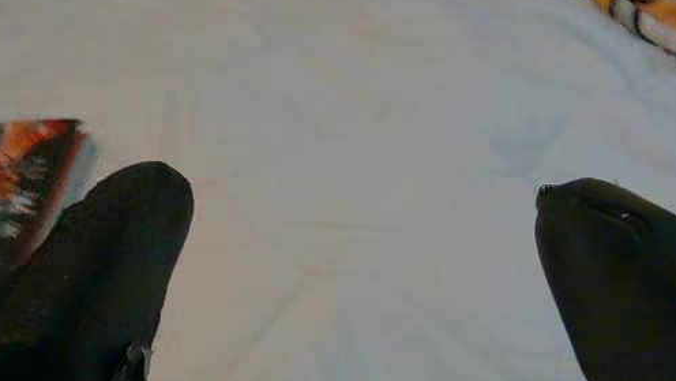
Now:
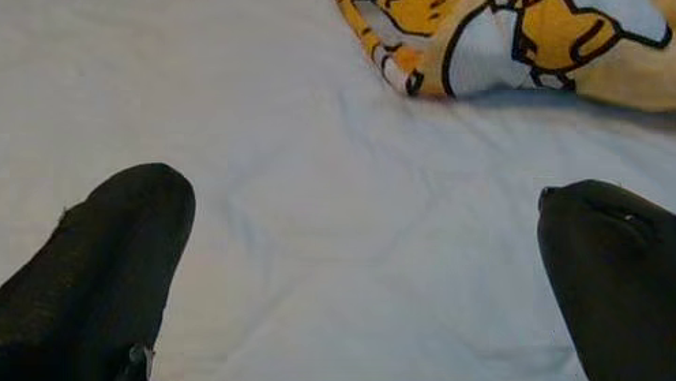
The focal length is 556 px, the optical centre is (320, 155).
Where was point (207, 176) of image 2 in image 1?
[486, 154]
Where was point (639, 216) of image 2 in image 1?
on the gripper
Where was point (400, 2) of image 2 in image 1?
out of view
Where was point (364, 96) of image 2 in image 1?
[629, 56]
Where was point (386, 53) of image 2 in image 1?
[635, 7]
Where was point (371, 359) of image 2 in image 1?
out of view
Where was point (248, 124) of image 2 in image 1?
[502, 91]
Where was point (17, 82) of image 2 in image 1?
[180, 41]
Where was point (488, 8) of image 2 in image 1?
out of view
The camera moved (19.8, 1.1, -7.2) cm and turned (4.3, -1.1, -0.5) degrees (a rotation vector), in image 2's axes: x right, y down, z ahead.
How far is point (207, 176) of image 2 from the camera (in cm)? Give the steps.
In image 1: (486, 154)
Lens distortion: small
Corrected for the turn = (486, 154) rotated by (-4.3, 1.1, 0.5) degrees = (498, 197)
Shift in x = 498 - 207 = 291 px
Pixels from centre = 498 - 320 = 178 px
Depth = (focal length · move right - pixels from centre · move ahead) / shift = (556 · 19.8 - 178 · (-7.2)) / 291 = (11008.8 - (-1281.6)) / 291 = 12290.4 / 291 = 42.2 cm
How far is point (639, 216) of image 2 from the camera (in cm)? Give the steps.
In image 1: it moves with the camera, so can't triangulate
Depth by eye ≈ 8.0 cm
